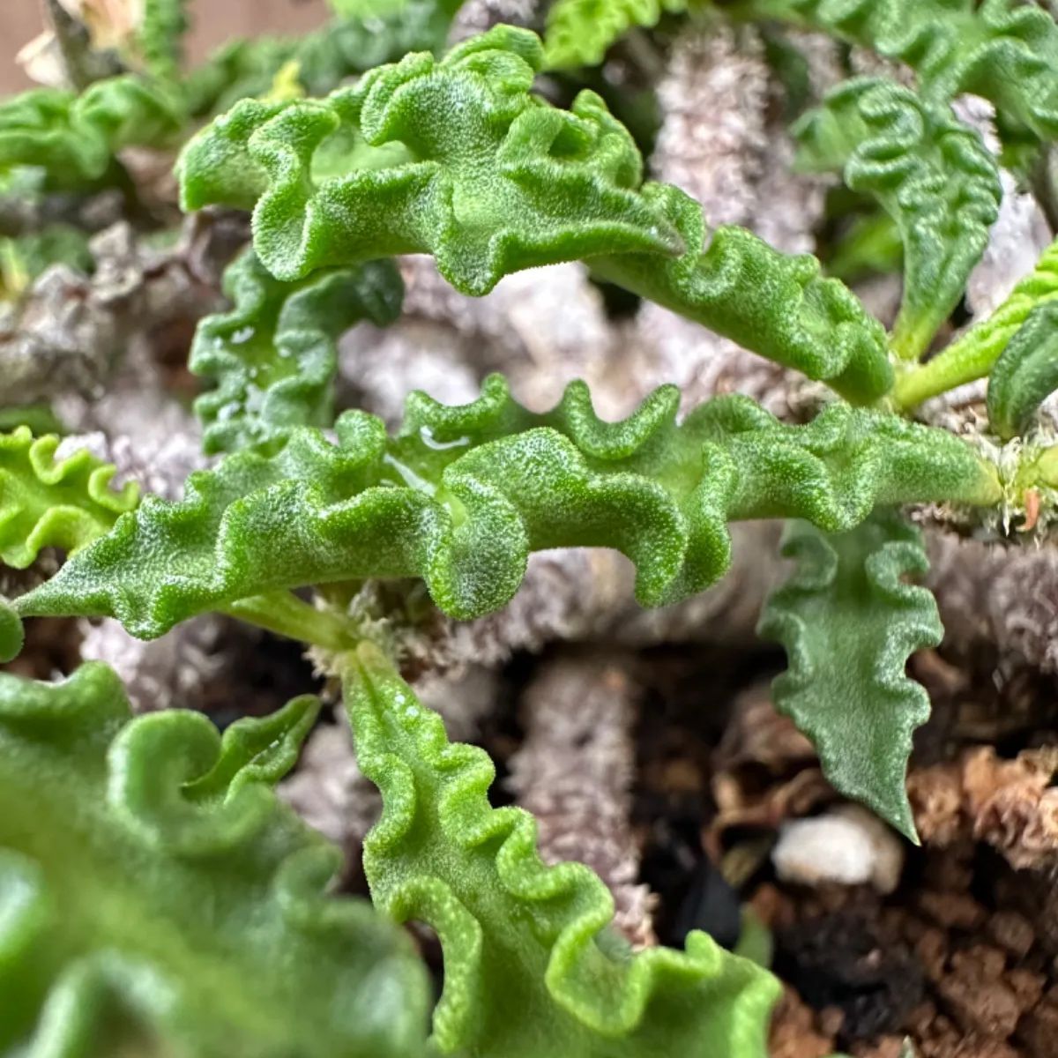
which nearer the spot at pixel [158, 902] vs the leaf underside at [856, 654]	the spot at pixel [158, 902]
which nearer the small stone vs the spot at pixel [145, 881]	the spot at pixel [145, 881]
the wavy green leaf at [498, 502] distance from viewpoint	58 mm
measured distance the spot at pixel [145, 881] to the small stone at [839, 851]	37 mm
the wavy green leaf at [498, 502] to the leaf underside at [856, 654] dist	18 mm
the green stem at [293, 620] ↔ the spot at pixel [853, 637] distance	22 mm
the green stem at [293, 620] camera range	71 mm
